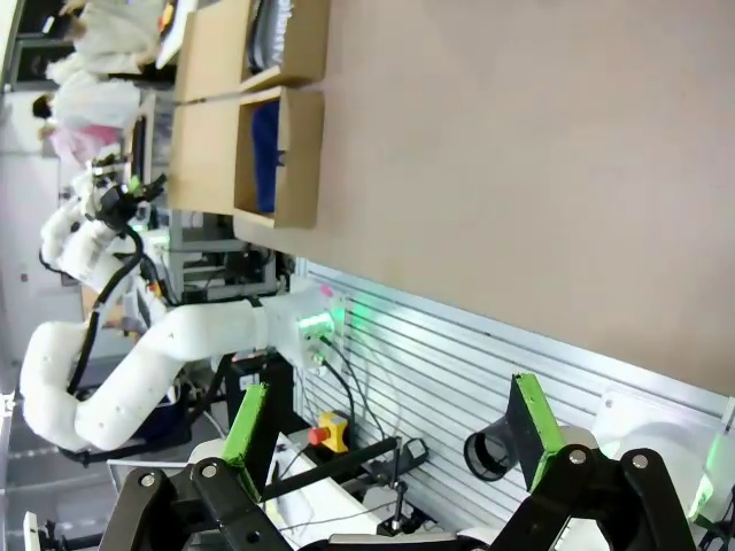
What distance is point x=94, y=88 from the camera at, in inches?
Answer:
117.4 inches.
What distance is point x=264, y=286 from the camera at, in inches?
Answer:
107.4 inches.
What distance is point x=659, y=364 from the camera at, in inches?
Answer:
13.0 inches.
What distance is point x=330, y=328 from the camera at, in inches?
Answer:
37.6 inches.
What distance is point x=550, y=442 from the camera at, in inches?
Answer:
3.8 inches.
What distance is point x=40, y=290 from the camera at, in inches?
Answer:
177.2 inches.
